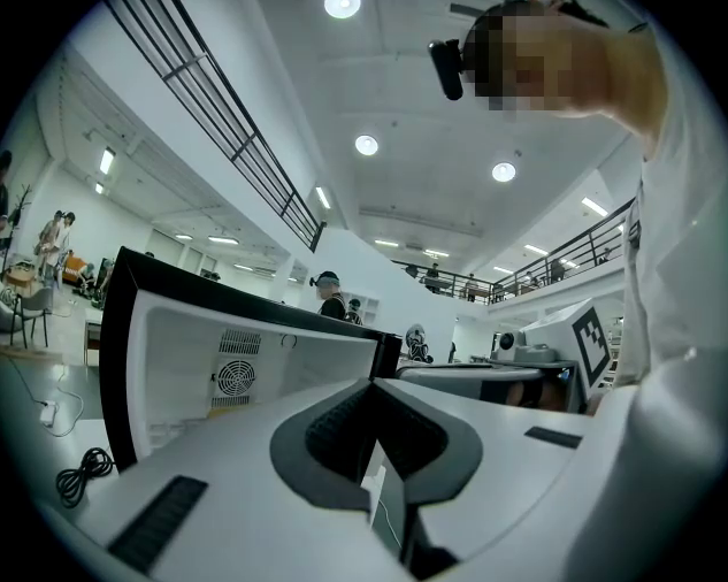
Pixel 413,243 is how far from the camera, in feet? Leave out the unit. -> 21.0
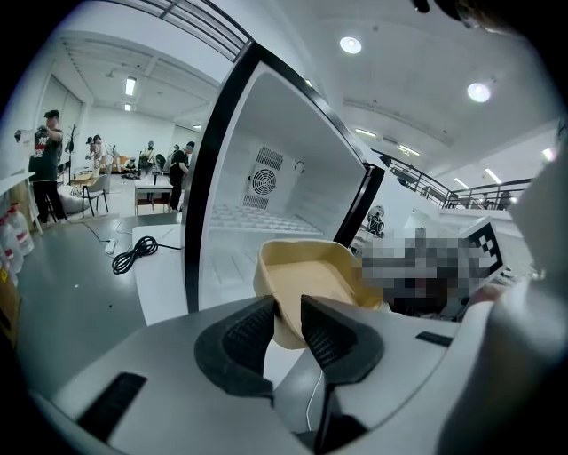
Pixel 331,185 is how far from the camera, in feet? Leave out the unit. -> 1.4
